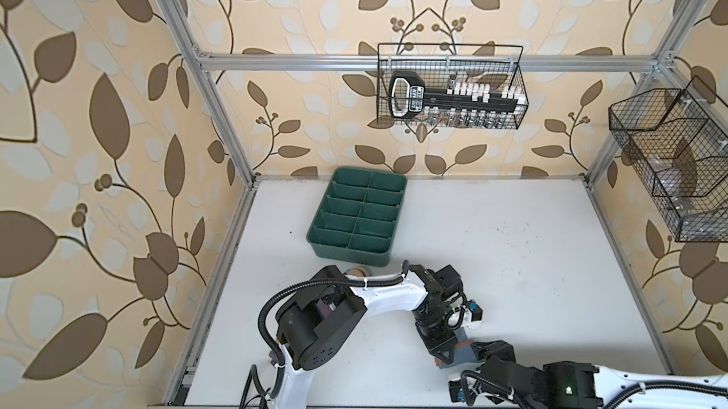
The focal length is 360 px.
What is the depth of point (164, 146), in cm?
84.5
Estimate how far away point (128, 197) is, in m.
0.73
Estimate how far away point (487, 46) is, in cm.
91.3
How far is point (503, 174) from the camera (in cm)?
125.5
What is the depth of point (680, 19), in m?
0.84
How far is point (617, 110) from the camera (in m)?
0.86
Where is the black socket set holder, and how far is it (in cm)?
(460, 103), 84.7 cm
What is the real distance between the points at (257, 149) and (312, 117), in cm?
23.9
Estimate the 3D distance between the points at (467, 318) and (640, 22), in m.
0.82
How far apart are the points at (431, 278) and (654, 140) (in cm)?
67.6
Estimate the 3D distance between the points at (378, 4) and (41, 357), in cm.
91.7
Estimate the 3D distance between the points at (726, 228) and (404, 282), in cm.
59.6
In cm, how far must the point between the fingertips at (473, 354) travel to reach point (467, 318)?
7.7
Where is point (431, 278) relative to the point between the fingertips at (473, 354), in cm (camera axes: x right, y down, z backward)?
-10.1, -18.1, 8.7
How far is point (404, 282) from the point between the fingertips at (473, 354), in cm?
29.1
